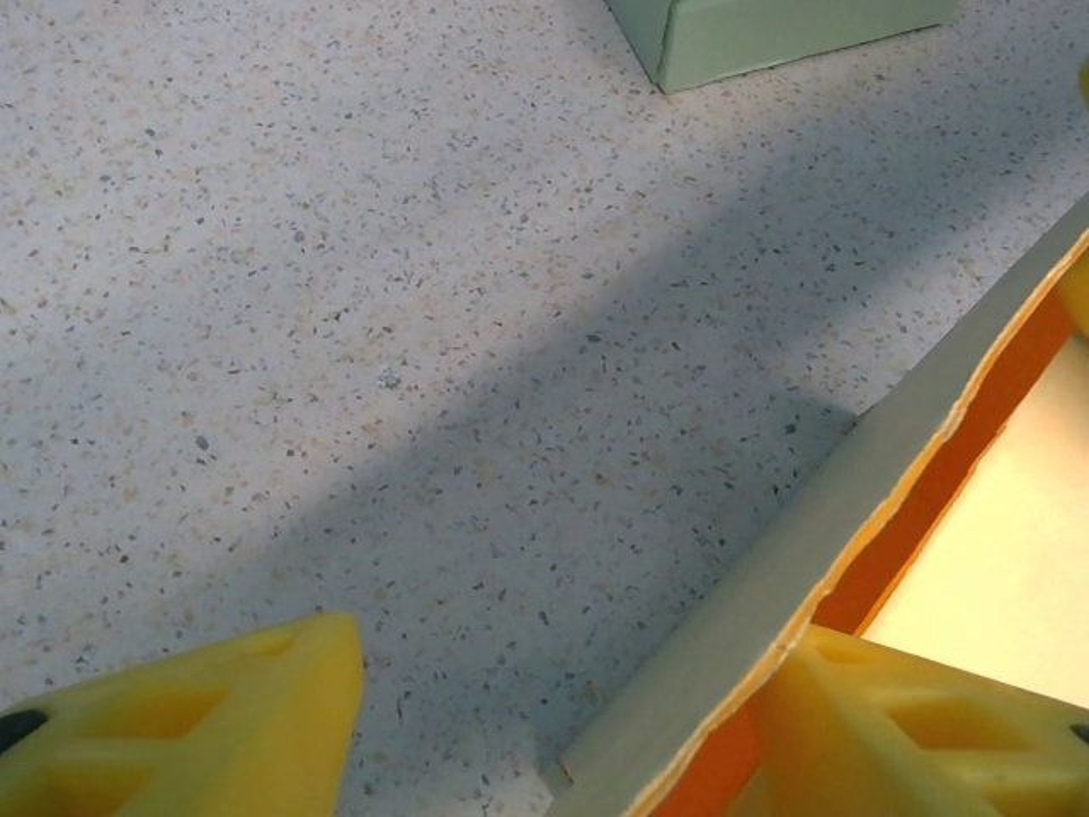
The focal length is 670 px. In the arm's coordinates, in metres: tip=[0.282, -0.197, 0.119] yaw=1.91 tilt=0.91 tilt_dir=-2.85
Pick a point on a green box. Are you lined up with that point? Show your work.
Green box: pixel (689, 43)
Spot straight below the gripper: (533, 684)
Offset right in the picture ≈ 0.059 m
Offset up in the picture ≈ 0.239 m
Picture right, in the arm's axes = (cos(yaw), sin(yaw)) = (cos(1.91), sin(1.91)) = (-0.333, 0.943)
Picture up, in the arm's axes = (-sin(yaw), cos(yaw)) = (-0.943, -0.333)
Move = offset right × picture right + offset up × picture up = 0.059 × (-0.333, 0.943) + 0.239 × (-0.943, -0.333) = (-0.245, -0.024) m
Target = tip + move = (0.282, -0.197) + (-0.245, -0.024) = (0.037, -0.221) m
Length of the move = √((-0.245)² + (-0.024)²) = 0.246 m
Lined up (within 0.02 m)? 0.246 ≥ 0.02, so no
